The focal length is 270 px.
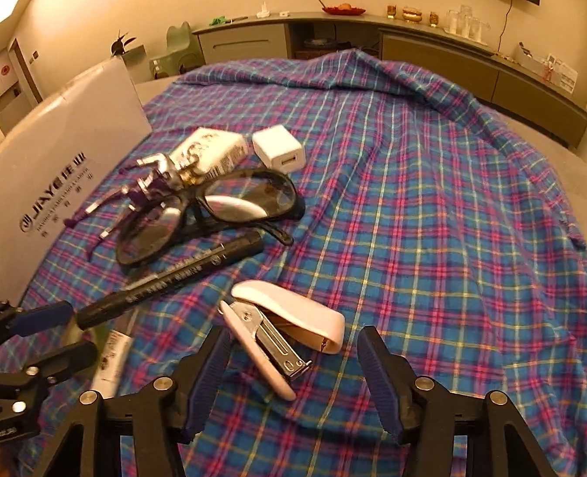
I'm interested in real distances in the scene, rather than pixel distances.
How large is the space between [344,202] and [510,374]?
15.7cm

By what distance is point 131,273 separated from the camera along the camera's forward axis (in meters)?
0.17

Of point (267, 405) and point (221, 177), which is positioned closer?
point (267, 405)

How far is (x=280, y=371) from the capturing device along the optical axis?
10.7 cm

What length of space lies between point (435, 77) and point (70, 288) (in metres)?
0.42

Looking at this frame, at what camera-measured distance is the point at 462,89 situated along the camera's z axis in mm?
218

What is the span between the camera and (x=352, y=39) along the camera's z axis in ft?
4.05

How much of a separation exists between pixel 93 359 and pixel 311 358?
13.6 cm

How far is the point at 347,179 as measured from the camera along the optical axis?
19.5 cm

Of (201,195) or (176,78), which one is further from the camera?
(176,78)

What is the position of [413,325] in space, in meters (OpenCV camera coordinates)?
(0.064, 0.045, 0.128)

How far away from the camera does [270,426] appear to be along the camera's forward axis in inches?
4.24

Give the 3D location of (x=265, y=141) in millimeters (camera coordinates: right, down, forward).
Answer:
(-23, -81, 213)

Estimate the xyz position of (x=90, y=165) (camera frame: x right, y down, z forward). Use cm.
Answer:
(-22.4, -8.7, 22.8)

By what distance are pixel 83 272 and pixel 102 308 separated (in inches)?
3.14

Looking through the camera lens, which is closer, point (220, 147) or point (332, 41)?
point (220, 147)

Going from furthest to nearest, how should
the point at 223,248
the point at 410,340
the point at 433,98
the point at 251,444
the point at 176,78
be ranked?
the point at 176,78 → the point at 433,98 → the point at 223,248 → the point at 410,340 → the point at 251,444

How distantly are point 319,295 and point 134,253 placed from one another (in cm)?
12.6

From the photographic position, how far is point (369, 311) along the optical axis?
0.14m

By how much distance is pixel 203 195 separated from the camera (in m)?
0.17

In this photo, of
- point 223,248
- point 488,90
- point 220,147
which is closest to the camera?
point 223,248

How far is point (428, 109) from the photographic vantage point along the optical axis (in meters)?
0.26

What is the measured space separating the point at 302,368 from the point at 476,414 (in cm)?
7.6
